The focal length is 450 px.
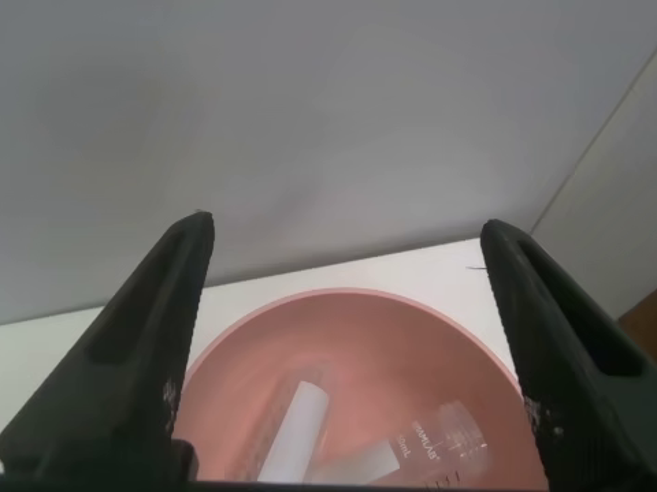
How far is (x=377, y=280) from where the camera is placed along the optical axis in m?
0.294

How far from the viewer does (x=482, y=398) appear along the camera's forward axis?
0.194 metres

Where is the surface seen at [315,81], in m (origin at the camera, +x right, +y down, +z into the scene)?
(-0.006, -0.069, 0.186)

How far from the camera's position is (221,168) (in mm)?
210

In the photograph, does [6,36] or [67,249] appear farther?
[67,249]

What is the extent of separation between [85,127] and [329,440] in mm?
179

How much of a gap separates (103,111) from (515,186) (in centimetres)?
24.5

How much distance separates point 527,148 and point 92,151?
0.762 feet

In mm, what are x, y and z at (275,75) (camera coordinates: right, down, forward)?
(-21, -68, 178)

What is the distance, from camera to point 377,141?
225 millimetres

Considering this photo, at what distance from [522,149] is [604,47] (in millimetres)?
64

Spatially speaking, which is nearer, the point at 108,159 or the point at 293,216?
the point at 108,159

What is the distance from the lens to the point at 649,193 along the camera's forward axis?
37.3 centimetres

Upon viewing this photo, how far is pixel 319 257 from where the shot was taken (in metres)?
0.298

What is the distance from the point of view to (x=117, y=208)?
212mm

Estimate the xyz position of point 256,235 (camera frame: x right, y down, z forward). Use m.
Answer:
(-0.042, -0.006, 0.260)

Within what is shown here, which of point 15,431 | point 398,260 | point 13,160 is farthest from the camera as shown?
point 398,260

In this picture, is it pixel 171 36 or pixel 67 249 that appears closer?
pixel 171 36

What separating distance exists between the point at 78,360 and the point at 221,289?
21.2cm

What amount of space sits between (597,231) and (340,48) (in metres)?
0.331

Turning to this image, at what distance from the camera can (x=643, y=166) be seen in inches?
12.86

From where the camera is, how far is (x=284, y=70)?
0.177 metres

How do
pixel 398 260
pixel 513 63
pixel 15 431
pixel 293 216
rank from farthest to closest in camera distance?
pixel 398 260
pixel 293 216
pixel 513 63
pixel 15 431
